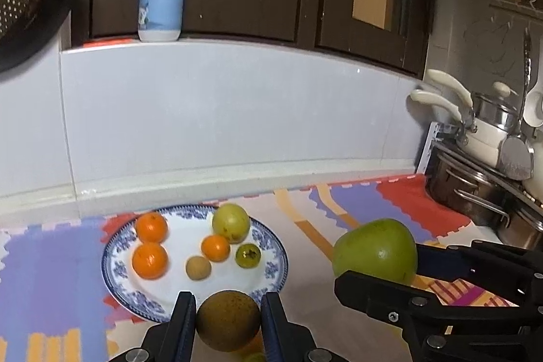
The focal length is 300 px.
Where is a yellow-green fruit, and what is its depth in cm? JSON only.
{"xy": [230, 221], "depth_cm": 36.5}
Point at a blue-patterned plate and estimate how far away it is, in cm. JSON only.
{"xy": [124, 278], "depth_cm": 30.8}
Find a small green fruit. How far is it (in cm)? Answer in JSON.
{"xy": [248, 255], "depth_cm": 34.0}
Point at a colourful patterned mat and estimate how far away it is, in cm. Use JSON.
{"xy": [37, 283], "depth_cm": 29.9}
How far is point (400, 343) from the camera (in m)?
0.262
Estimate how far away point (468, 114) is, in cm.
46.0
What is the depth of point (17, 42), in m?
0.227
